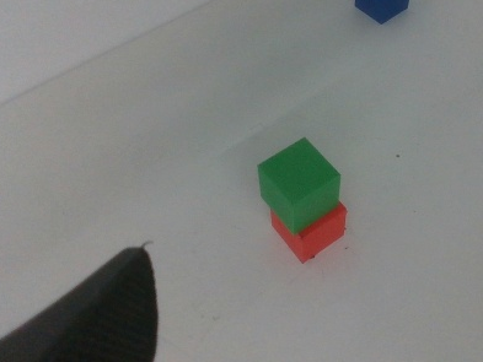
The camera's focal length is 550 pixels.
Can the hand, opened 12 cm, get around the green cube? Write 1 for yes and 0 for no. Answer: 1
